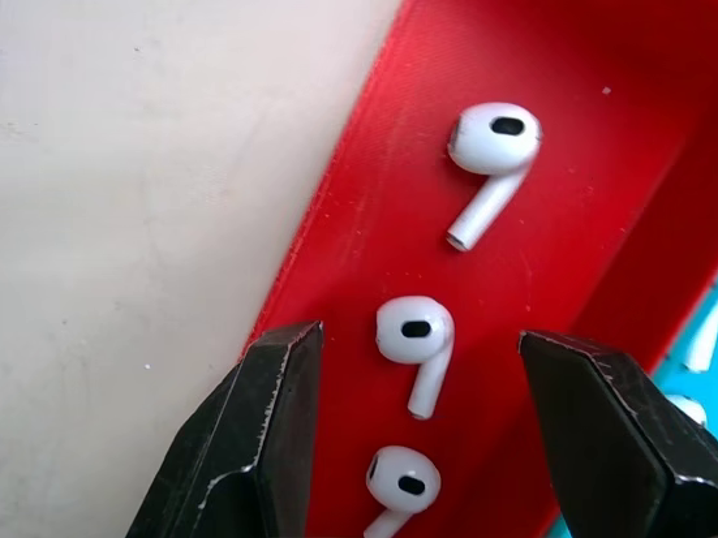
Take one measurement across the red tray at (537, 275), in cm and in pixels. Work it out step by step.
Physical size ≈ 7.7 cm
Edges: (338, 144), (661, 357)
Apparent size = sqrt((661 - 338)^2 + (357 - 144)^2) = 387 px
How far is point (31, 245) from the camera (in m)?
0.110
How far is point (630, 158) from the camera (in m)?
0.116
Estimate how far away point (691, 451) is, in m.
0.064
